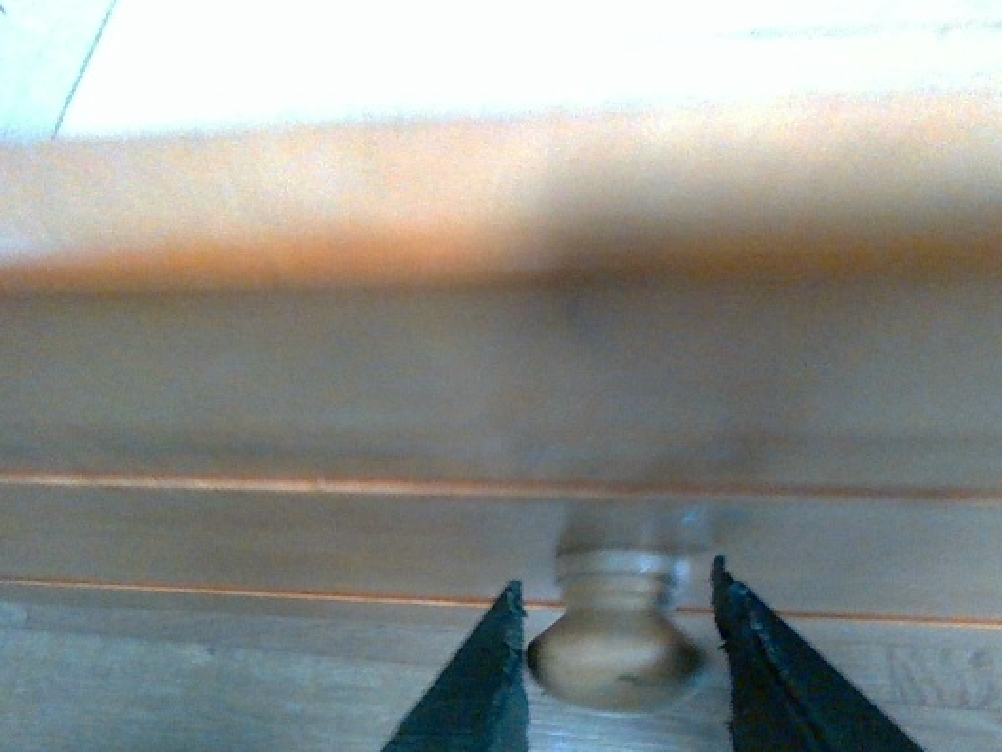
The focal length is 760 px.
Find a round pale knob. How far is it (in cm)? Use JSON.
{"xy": [613, 654], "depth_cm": 8.9}
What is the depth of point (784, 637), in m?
0.082
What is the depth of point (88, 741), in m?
0.438
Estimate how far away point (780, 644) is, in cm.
8.1
